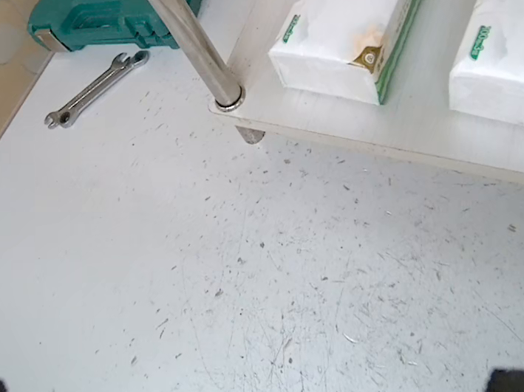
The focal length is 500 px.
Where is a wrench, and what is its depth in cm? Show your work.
Location: (123, 63)
Endpoints: (49, 128), (141, 50)
Size in the image = √((141 − 49)² + (128 − 50)²) = 121 px
Actual size ≈ 15.1 cm
Distance = focal length × actual size ÷ size in the image = 500 × 15.1 ÷ 121 = 62.4 cm
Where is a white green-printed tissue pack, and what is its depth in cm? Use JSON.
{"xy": [335, 53], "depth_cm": 37.0}
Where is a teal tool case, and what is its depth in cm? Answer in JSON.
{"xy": [93, 7], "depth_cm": 63.8}
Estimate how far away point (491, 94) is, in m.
0.327
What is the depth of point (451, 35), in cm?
40.4
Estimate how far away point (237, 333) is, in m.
0.420
